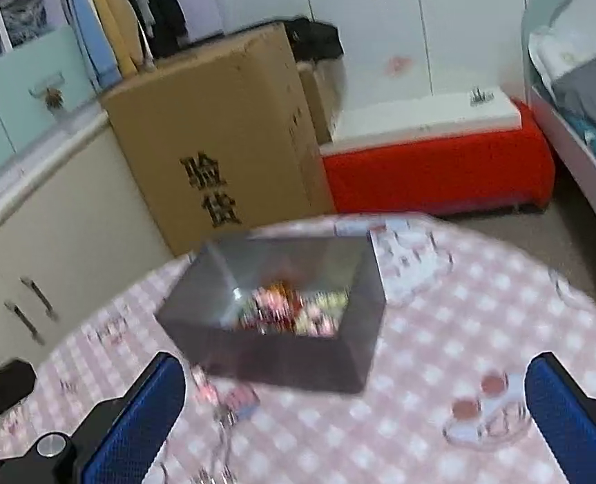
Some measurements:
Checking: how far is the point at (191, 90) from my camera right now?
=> 92.1 centimeters
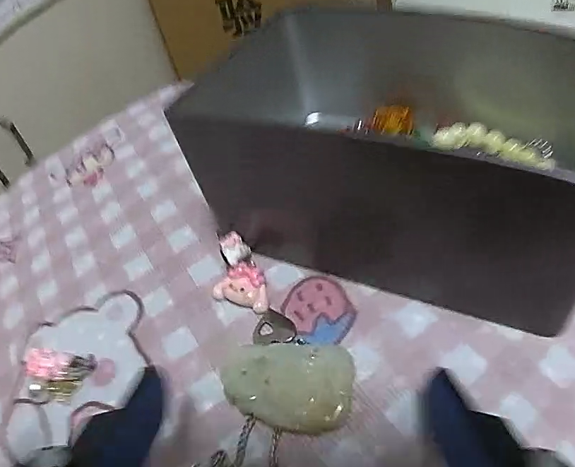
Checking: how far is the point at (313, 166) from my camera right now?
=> 12.3 centimeters
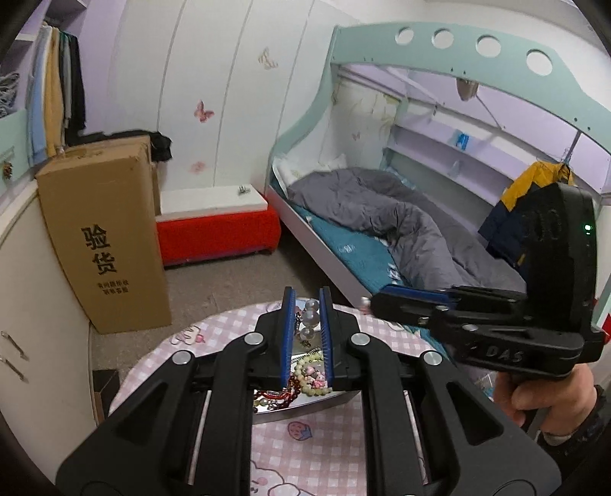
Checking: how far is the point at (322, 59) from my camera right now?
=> 128.4 centimeters
